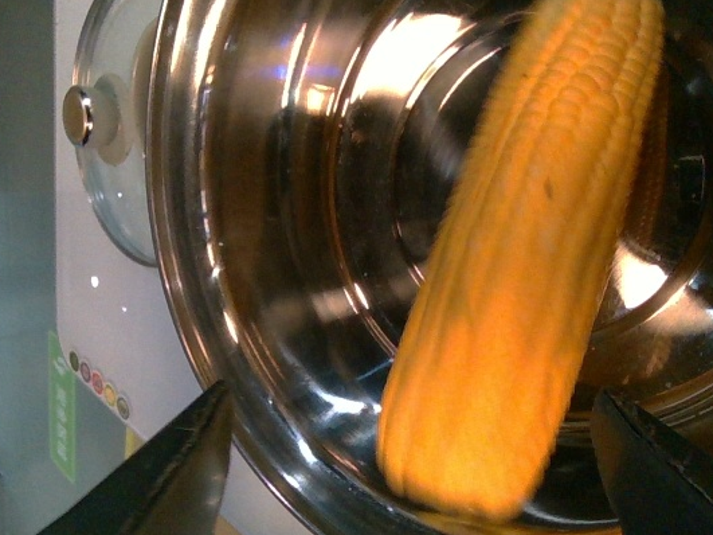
(1) Which is the closer of the two, the point at (x=527, y=226) or the lid located at (x=113, y=114)?
Solution: The point at (x=527, y=226)
(2) Along the viewing direction, how far away is the corn located at (x=528, y=249)? Roughly is fine. Say it as you would aloud.
Solution: One hundred forty-three millimetres
(3) How distant is the point at (x=527, y=226) from the corn located at (x=528, y=249)? Roughly is fine. Say it as you would aloud.
Solution: Six millimetres
(4) How far does the camera sit from the point at (x=333, y=69)? Roughly is fine. Say it as you would aloud.
Solution: Two hundred thirty millimetres
(5) Determine whether the point at (x=274, y=421) is located at a distance greater than 400 millimetres from the camera.
Solution: No
